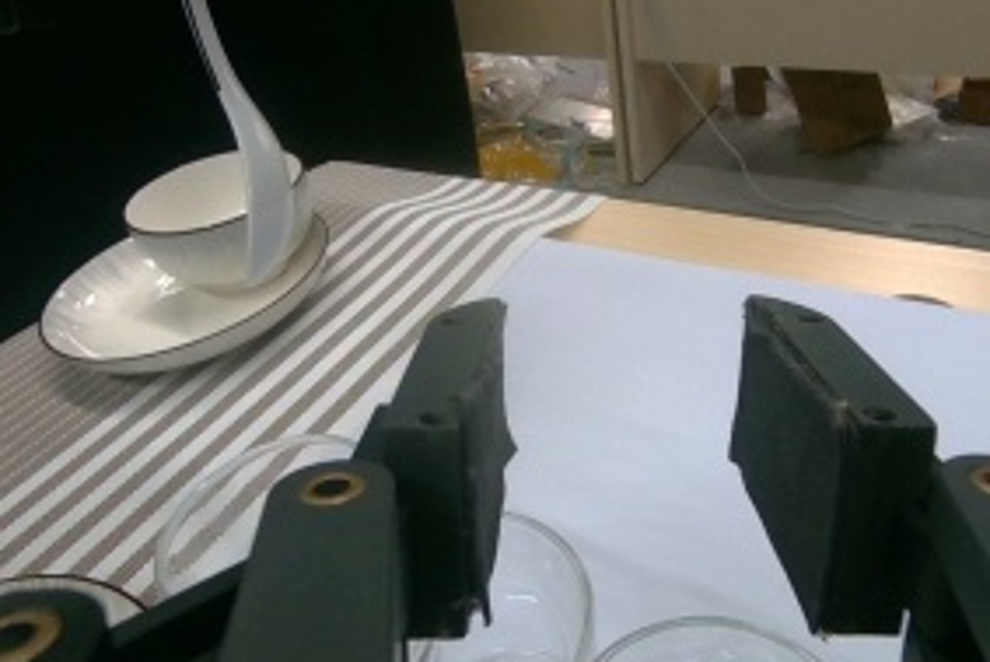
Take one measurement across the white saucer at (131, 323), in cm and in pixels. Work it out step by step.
True span ~ 17.5 cm
Edge pixels: (38, 319), (316, 283)
Span in pixels = sqrt((316 - 38)**2 + (319 - 283)**2) = 280 px
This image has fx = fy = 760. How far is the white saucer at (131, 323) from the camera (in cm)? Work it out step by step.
Distance from the camera = focal length * true span / span in pixels = 760 * 17.5 / 280 = 47.5 cm
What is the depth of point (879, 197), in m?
1.801
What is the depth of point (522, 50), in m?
1.976
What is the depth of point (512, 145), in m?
2.203
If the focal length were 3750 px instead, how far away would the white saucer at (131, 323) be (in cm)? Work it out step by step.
Distance from the camera = focal length * true span / span in pixels = 3750 * 17.5 / 280 = 234.4 cm
